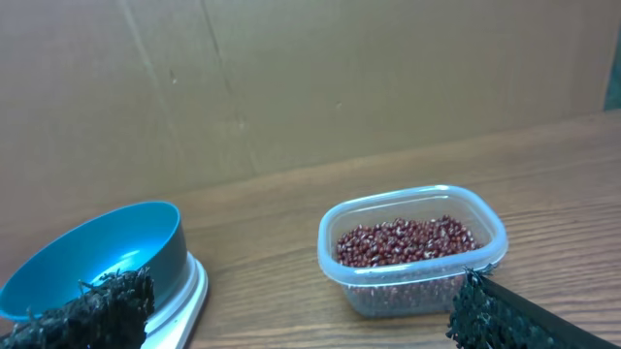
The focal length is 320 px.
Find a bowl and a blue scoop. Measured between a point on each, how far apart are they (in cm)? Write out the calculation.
Bowl: pixel (408, 289), depth: about 26.0 cm
Blue scoop: pixel (132, 238), depth: about 39.6 cm
Difference across the image: about 30.6 cm
Depth difference = 39.6 - 26.0 = 13.6 cm
Straight-line distance = sqrt(difference across the image^2 + depth difference^2) = sqrt(30.6^2 + 13.6^2) = 33.5 cm
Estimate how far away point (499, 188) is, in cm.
42.6
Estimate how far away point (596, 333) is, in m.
0.236
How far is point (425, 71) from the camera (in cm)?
55.5
